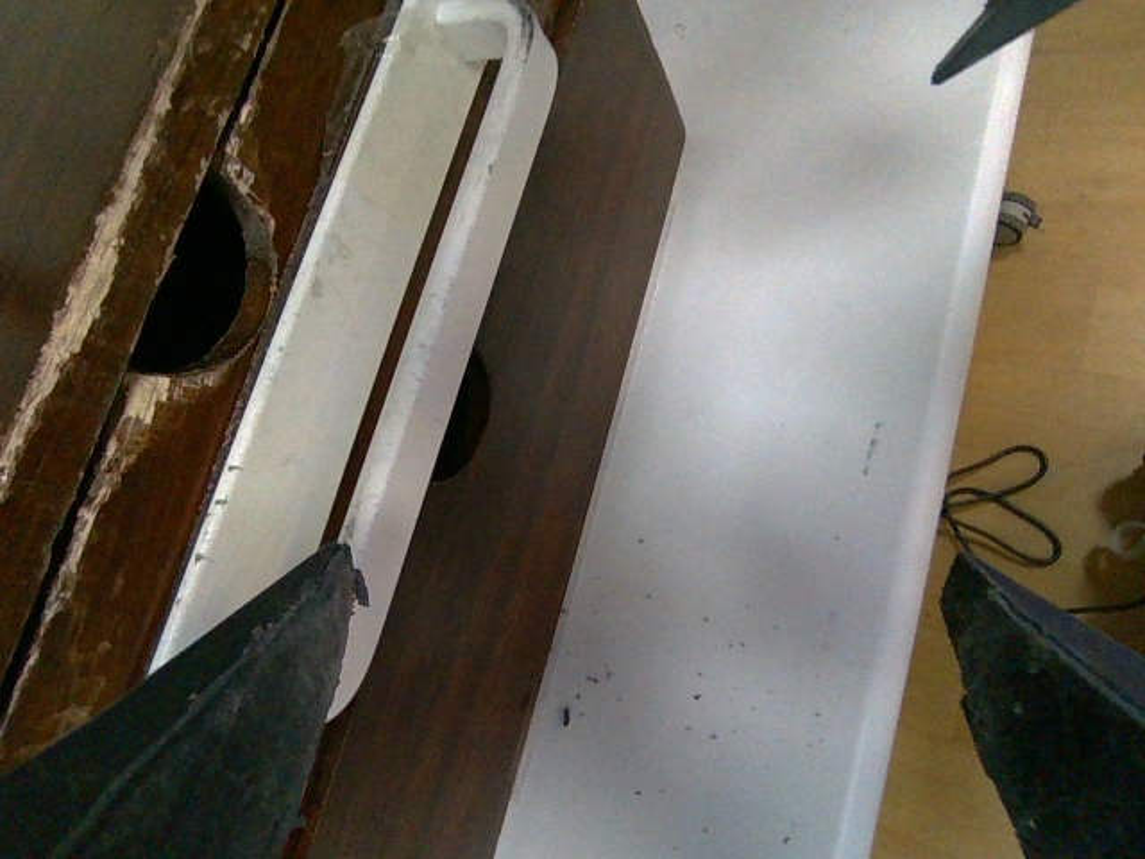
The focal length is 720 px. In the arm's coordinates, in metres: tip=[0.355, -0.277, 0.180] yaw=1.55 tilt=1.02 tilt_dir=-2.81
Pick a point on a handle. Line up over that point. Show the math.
Handle: pixel (339, 358)
Going straight down, the gripper lands at: (842, 674)
Offset right in the image ≈ -0.068 m
Offset up in the image ≈ 0.051 m
Image right, in the arm's axes = (cos(yaw), sin(yaw)) = (cos(1.55), sin(1.55)) = (0.021, 1.000)
Image up, in the arm's axes = (-sin(yaw), cos(yaw)) = (-1.000, 0.021)
Move = offset right × image right + offset up × image up = -0.068 × (0.021, 1.000) + 0.051 × (-1.000, 0.021) = (-0.052, -0.067) m
Goal = tip + move = (0.355, -0.277) + (-0.052, -0.067) = (0.303, -0.344) m
Length of the move = √((-0.052)² + (-0.067)²) = 0.085 m
Lined up before moving (within 0.02 m)? 0.085 ≥ 0.02, so no
